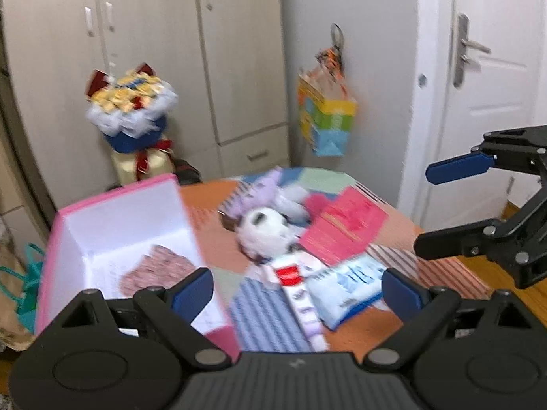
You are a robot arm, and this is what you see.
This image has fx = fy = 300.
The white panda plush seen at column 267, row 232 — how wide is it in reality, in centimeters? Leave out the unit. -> 7.9
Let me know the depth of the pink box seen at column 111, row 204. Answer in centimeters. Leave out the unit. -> 39.7
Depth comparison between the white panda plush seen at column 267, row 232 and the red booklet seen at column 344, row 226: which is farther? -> red booklet
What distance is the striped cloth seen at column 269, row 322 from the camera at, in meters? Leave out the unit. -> 0.346
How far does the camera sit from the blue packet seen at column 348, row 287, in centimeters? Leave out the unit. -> 35.7
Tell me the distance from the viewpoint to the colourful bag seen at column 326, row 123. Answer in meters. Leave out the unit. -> 0.892
